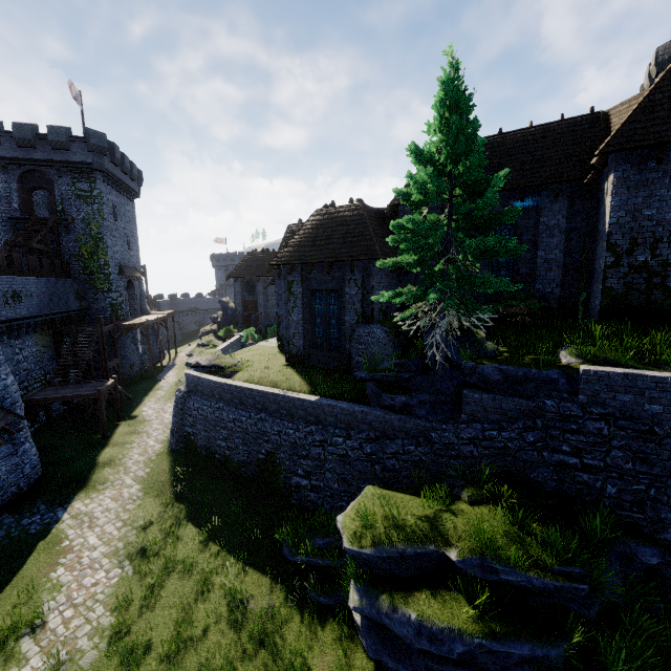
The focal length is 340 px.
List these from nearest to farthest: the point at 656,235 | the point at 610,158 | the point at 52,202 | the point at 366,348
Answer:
1. the point at 656,235
2. the point at 610,158
3. the point at 366,348
4. the point at 52,202

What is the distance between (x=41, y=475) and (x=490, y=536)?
67.5ft

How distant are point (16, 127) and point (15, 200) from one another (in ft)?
19.4

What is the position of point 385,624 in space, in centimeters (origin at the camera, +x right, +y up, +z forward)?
(110, -637, 740)

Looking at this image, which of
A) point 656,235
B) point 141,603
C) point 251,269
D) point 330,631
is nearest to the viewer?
point 330,631

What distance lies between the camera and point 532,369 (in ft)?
32.6

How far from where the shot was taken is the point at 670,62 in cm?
2642

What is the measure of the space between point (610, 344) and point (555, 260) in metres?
6.60

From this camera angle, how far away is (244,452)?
1551cm

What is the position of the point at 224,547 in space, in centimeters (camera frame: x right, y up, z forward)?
(-412, -790, 1248)

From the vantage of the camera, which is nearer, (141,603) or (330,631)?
(330,631)

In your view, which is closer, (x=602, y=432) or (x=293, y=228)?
(x=602, y=432)

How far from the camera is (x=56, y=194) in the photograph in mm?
30016

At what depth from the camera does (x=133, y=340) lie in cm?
3569

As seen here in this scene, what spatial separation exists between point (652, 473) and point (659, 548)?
176cm

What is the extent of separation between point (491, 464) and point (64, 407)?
1250 inches

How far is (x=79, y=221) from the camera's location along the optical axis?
30875 mm

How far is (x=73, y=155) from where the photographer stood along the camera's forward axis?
29703 millimetres

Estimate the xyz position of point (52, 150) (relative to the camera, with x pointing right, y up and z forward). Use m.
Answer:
(-24.67, 16.16, 29.30)

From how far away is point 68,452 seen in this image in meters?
19.0

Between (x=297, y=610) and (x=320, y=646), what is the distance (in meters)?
1.25

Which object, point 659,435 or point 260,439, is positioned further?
point 260,439

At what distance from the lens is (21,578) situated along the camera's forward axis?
11.3 metres
